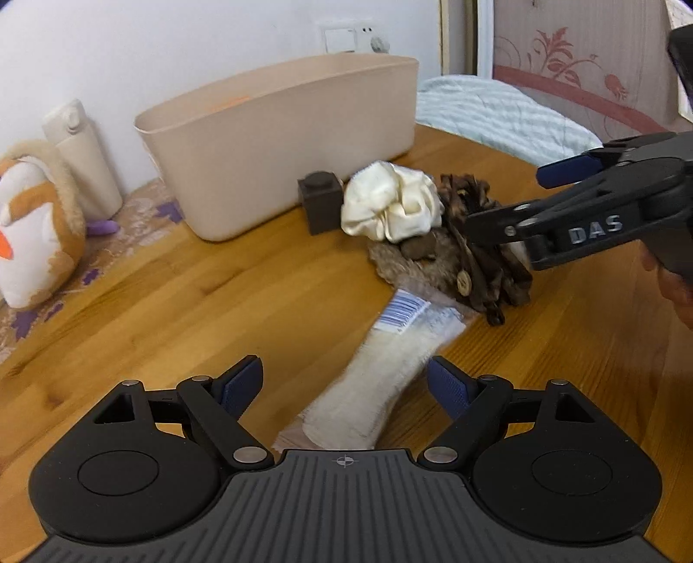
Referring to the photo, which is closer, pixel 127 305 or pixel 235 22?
pixel 127 305

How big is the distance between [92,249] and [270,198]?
251 millimetres

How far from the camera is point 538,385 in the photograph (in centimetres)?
15.5

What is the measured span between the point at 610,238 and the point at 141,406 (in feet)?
0.576

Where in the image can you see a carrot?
(4, 246)

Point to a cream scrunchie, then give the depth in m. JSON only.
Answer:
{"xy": [392, 206], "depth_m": 0.195}

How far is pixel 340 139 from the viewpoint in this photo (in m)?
0.274

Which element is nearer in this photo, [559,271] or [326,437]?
[326,437]

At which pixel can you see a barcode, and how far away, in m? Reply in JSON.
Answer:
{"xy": [401, 312], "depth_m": 0.182}

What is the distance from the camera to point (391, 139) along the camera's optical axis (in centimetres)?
32.1

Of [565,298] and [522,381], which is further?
[565,298]

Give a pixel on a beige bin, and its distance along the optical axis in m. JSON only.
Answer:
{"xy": [277, 143], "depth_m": 0.236}

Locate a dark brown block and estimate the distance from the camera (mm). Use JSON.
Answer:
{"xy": [322, 202], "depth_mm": 249}

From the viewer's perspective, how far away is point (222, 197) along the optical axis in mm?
238

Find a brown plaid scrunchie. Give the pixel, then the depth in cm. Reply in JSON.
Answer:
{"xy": [485, 260], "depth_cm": 17.6}

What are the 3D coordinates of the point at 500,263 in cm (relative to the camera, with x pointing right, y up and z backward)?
(9.1, 1.2, -17.3)

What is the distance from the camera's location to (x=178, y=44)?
0.329 m

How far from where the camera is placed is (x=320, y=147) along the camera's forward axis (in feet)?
0.870

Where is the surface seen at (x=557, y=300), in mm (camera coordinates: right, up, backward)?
(151, -12, -195)

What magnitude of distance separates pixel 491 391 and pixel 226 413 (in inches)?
3.02

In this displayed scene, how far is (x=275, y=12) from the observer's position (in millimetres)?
387

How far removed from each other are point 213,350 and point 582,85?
0.825 m

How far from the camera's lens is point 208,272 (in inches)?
9.93
